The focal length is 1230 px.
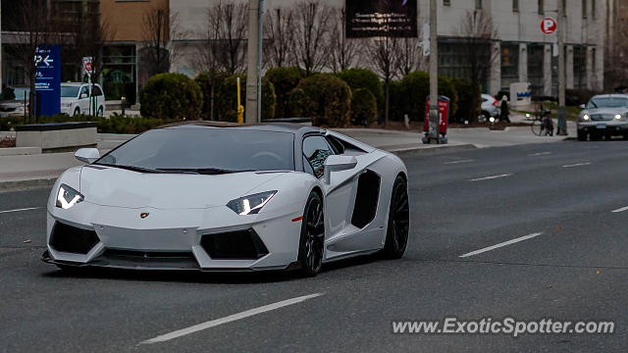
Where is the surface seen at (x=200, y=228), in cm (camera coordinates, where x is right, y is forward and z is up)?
(-85, 922, -39)

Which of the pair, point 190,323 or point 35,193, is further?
point 35,193

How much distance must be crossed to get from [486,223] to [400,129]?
3719cm

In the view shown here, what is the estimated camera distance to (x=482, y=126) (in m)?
59.9

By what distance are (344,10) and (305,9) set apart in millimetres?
5465

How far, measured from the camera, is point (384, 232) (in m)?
11.6

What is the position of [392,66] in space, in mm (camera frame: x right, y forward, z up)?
(4402, 69250, 6229)

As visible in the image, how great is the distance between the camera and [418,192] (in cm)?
2123

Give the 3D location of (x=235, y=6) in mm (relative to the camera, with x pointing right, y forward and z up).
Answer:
(-4735, 73562, 10205)

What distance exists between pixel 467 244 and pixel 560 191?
879 centimetres

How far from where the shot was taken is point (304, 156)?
10.6m

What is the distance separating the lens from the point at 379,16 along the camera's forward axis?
75750 mm

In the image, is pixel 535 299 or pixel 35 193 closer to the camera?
pixel 535 299

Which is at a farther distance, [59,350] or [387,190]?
[387,190]

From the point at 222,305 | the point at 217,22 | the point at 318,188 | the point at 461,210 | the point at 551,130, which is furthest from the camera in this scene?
the point at 217,22

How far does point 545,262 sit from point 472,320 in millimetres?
3781

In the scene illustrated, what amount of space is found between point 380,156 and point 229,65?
52.0m

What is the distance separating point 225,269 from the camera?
30.6ft

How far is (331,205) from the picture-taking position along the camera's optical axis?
34.9ft

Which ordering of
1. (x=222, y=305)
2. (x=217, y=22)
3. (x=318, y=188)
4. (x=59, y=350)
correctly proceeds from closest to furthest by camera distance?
(x=59, y=350) < (x=222, y=305) < (x=318, y=188) < (x=217, y=22)

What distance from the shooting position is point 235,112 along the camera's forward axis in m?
48.5

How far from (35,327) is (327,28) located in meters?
66.7

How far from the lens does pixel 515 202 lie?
63.4 feet
